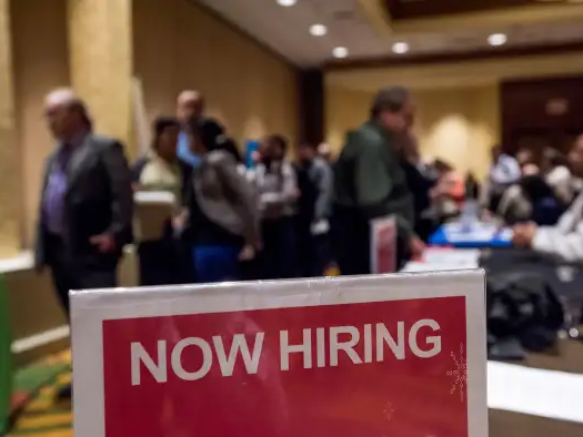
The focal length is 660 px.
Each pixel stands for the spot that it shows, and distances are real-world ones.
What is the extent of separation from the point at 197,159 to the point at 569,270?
5.50ft

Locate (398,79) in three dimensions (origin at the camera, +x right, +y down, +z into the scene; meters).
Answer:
(1.64, -2.14, 10.02)

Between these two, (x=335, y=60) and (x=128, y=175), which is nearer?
(x=128, y=175)

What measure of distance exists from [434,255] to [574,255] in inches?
19.0

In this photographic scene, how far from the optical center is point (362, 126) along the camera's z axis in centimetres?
265

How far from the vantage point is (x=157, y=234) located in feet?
10.8

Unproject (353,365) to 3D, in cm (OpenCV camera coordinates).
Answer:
(5, 13, 56)

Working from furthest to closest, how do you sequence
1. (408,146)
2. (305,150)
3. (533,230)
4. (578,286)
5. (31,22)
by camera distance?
(305,150)
(31,22)
(408,146)
(533,230)
(578,286)

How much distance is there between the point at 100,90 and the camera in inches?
158

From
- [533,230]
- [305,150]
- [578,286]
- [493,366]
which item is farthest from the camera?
[305,150]

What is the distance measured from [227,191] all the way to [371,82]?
25.9 feet

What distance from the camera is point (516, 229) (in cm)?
247

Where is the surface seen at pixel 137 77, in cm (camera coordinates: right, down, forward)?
(-112, -103, 479)

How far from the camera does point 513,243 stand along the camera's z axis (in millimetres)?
2703

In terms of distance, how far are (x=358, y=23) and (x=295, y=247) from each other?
3343 mm

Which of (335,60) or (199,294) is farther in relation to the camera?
(335,60)

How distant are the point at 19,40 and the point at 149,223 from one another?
53.3 inches

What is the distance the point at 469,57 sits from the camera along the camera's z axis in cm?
906

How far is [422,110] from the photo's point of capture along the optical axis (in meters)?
11.4

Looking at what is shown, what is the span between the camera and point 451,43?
8.45 m

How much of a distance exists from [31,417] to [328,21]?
5523mm

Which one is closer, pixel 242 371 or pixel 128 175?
pixel 242 371

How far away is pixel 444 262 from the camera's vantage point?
2256 millimetres
